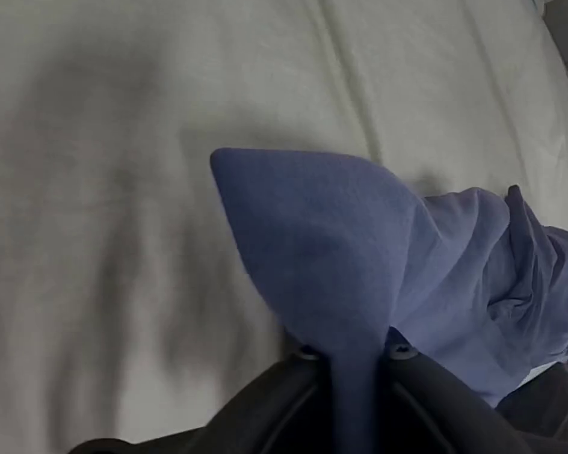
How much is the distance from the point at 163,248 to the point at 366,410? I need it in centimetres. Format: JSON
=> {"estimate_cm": 9.1}
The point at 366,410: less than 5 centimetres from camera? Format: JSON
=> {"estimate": false}
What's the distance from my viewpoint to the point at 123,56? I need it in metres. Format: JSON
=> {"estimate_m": 0.119}
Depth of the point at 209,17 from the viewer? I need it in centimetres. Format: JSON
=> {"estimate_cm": 13.9}
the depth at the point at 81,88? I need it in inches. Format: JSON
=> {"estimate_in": 4.4}
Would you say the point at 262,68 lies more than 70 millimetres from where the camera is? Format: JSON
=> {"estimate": true}
